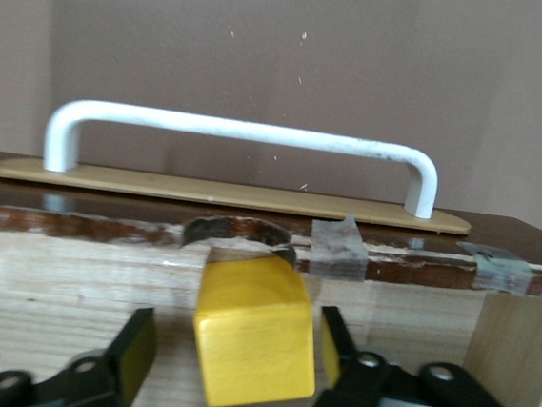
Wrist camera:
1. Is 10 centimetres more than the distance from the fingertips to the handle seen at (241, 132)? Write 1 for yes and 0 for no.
1
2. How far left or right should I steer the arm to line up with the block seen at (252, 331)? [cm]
0.7 centimetres right
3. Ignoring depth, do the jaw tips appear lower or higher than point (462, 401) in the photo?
higher
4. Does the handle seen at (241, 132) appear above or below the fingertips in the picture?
above
